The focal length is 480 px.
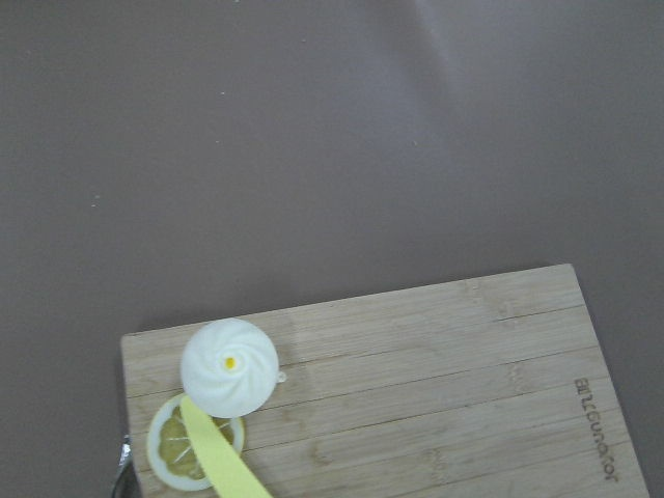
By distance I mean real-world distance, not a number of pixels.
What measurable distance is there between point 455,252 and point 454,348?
7.7 cm

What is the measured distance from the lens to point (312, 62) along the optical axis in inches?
16.17

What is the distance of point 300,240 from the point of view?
36.3cm

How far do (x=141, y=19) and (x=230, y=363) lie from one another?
30.4 centimetres

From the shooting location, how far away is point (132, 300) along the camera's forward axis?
1.099ft

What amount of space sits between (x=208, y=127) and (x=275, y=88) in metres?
0.065

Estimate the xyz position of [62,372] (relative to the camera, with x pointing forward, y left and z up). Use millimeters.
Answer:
(316, 177, -79)

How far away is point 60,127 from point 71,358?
6.90 inches

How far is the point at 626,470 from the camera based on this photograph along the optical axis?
1.081ft

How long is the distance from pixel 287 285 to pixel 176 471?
0.453 ft

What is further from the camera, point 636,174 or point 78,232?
point 636,174

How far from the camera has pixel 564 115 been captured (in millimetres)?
427

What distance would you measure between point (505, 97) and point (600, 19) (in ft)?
0.478

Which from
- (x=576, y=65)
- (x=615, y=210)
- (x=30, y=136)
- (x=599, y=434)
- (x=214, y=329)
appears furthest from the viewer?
(x=576, y=65)

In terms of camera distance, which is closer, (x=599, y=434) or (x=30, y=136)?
(x=599, y=434)

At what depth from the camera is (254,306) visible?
34.4cm

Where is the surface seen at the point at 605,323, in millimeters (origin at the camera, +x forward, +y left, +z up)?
(374, -212, -55)

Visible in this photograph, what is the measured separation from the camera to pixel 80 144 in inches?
14.31

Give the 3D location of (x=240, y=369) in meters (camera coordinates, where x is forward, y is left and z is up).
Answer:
(0.279, 0.053, -0.068)

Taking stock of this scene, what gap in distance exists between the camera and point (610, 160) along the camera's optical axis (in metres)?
0.420

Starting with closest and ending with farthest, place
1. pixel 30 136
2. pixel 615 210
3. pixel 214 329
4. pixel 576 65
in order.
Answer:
pixel 214 329, pixel 30 136, pixel 615 210, pixel 576 65

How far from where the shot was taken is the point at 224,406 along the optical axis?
0.926 feet

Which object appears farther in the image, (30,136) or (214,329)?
(30,136)
